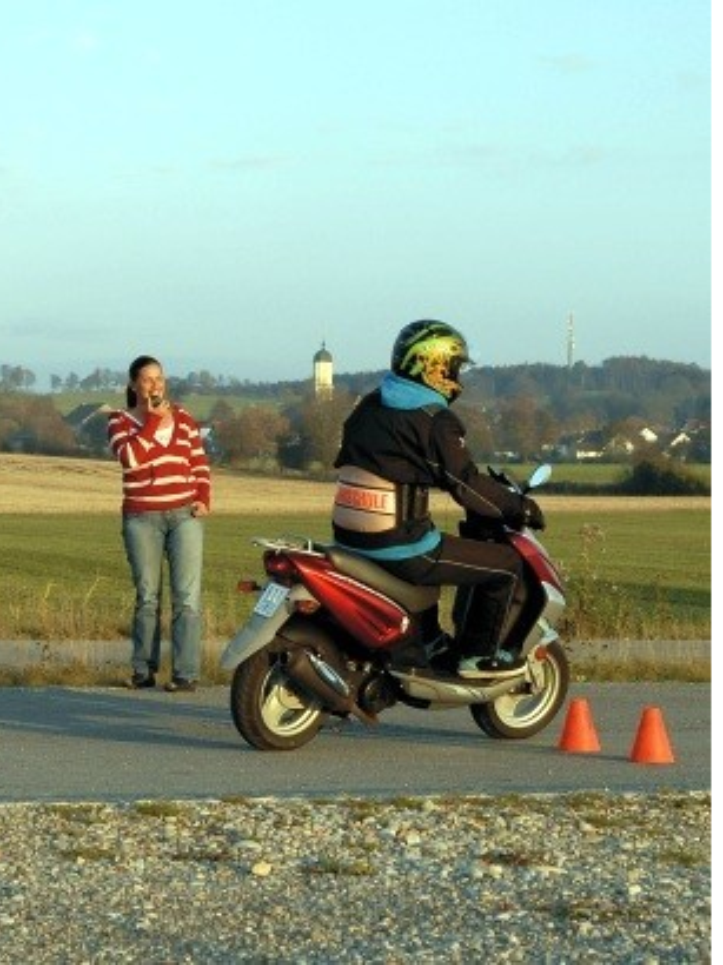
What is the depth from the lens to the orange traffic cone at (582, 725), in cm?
1232.0
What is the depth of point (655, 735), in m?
12.000
